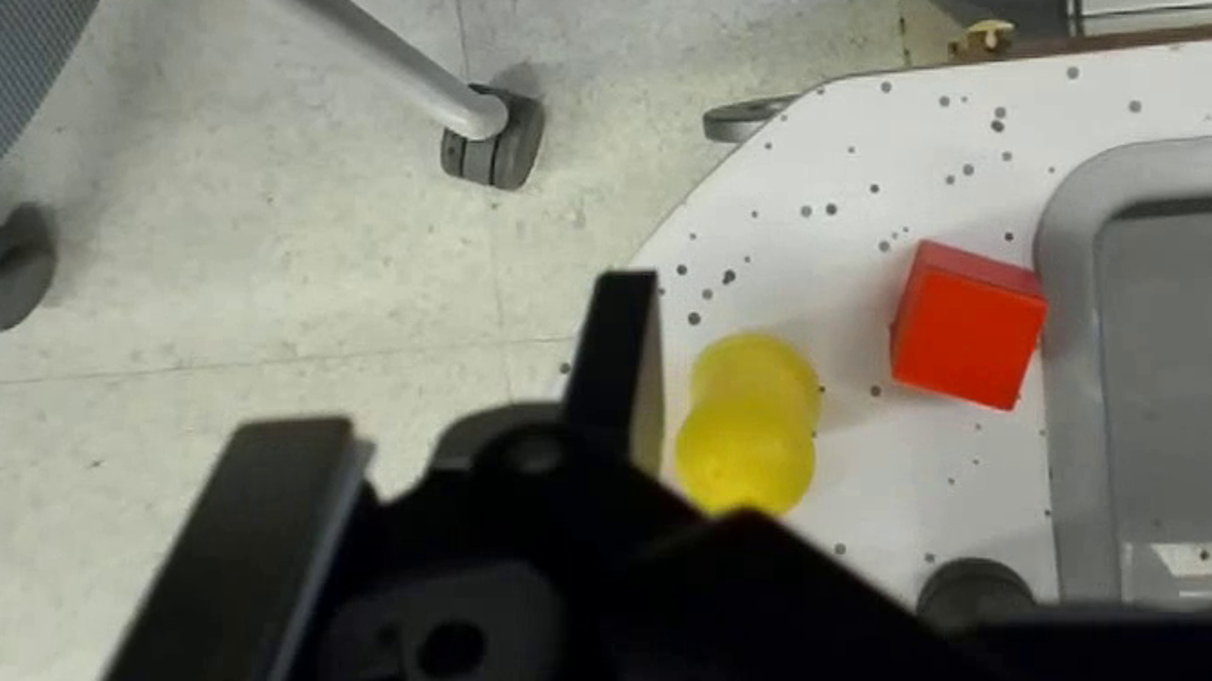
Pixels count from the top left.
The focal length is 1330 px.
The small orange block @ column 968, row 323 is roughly 3 centimetres across.
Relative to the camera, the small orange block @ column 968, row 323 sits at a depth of 31 centimetres.
